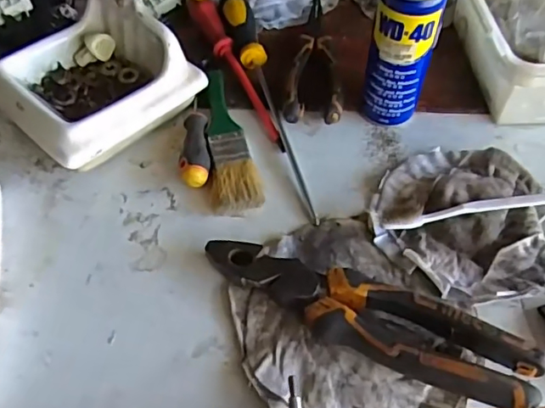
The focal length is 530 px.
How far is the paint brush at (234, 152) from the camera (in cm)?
47.1
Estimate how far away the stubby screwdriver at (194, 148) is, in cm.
46.6
